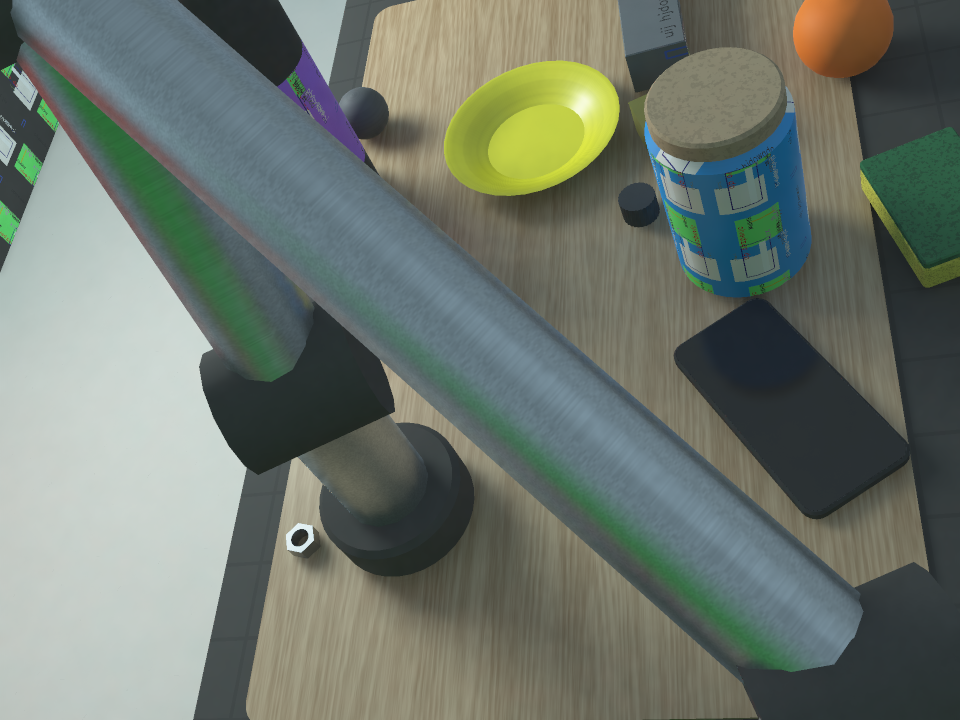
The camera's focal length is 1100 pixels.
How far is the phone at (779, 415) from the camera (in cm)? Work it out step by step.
Physical size ≈ 7.3 cm
Edges: (744, 445), (834, 369)
Apparent size = √((834 - 744)² + (445 - 369)²) = 118 px
Depth = focal length · physical size / apparent size = 1100 · 7.3 / 118 = 68.1 cm
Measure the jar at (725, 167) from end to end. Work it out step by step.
Physical size ≈ 15.9 cm
Edges: (709, 49), (743, 296)
Apparent size = √((743 - 709)² + (296 - 49)²) = 249 px
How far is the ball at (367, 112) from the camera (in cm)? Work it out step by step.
Physical size ≈ 4.1 cm
Edges: (354, 89), (379, 133)
Apparent size = √((379 - 354)² + (133 - 89)²) = 51 px
Depth = focal length · physical size / apparent size = 1100 · 4.1 / 51 = 88.4 cm
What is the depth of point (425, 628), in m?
0.668
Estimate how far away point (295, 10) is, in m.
2.365
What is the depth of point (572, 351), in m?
0.426
